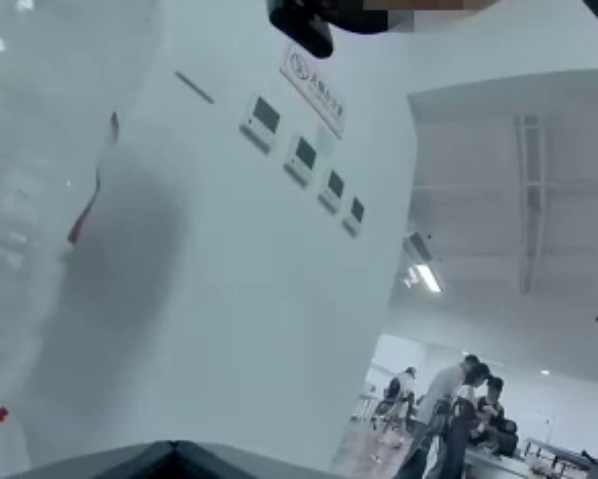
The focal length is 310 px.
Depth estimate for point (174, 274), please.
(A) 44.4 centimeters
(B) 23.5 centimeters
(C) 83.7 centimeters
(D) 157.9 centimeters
A
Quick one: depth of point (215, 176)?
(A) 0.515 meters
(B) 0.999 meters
A
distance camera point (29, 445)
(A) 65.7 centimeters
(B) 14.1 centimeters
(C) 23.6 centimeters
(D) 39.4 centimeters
C
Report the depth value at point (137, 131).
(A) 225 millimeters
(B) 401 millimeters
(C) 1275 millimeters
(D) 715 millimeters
B
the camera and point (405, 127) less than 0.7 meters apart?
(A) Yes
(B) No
B
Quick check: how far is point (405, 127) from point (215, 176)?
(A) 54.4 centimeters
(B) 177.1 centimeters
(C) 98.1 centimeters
C
